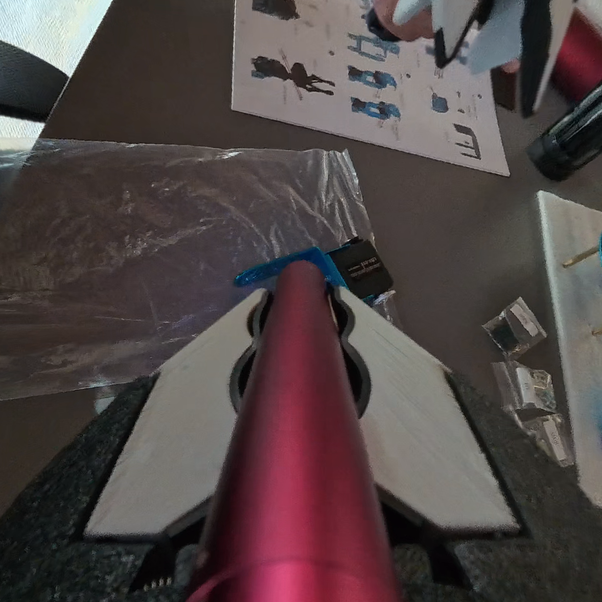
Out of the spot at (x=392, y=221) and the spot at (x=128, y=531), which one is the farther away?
the spot at (x=392, y=221)
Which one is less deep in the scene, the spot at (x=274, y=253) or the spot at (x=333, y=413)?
the spot at (x=333, y=413)
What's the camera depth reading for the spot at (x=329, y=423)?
around 0.064 meters
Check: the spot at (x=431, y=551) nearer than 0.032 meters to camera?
no
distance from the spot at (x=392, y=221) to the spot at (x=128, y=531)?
around 0.333 meters
